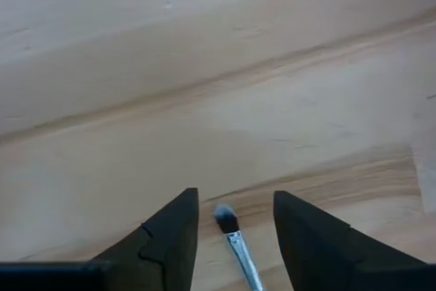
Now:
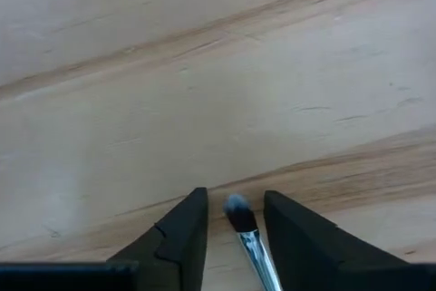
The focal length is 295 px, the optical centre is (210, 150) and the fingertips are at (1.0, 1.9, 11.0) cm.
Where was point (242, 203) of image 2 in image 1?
[229, 210]
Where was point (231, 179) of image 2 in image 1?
[218, 193]
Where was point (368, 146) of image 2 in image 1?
[316, 167]
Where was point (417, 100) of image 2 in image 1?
[348, 134]
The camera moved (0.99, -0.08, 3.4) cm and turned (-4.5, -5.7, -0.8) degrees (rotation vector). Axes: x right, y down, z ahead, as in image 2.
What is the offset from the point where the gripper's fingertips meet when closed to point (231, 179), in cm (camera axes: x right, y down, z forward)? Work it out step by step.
In image 1: (218, 193)
Lens distortion: small
Without the rotation = (218, 193) rotated by (4.5, 5.7, 0.8) degrees = (247, 170)
Parallax in x = 247 - 231 = 16 px
Pixels from centre = 247 - 210 = 37 px
Depth = (focal length * move right - pixels from centre * move ahead) / parallax = (295 * 0.99 - 37 * 3.4) / 16 = (292.05 - 125.8) / 16 = 166.25 / 16 = 10.4 cm
Right of the camera = (x - centre x) * depth / focal length = (231 - 210) * 10.4 / 295 = 0.7 cm
Down from the camera = (y - centre y) * depth / focal length = (179 - 150) * 10.4 / 295 = 1.0 cm
From the fingertips = (right, down, depth) - fingertips = (0.7, 1.0, 10.4) - (1.0, 1.9, 11.0) = (-0.3, -0.9, -0.6) cm
Between the fingers? maybe
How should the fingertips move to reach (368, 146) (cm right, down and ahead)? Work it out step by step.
In image 1: (316, 167)
Lens distortion: small
Without the rotation = (316, 167) rotated by (4.5, 5.7, 0.8) degrees = (350, 146)
Parallax in x = 350 - 368 = -18 px
Pixels from centre = 350 - 210 = 140 px
Depth = (focal length * move right - pixels from centre * move ahead) / parallax = (295 * 0.99 - 140 * 3.4) / (-18) = (292.05 - 476) / (-18) = -183.95 / (-18) = 10.2 cm
Right of the camera = (x - centre x) * depth / focal length = (368 - 210) * 10.2 / 295 = 5.5 cm
Down from the camera = (y - centre y) * depth / focal length = (146 - 150) * 10.2 / 295 = -0.1 cm
From the fingertips = (right, down, depth) - fingertips = (5.5, -0.1, 10.2) - (1.0, 1.9, 11.0) = (4.5, -2.0, -0.8) cm
Between the fingers? no
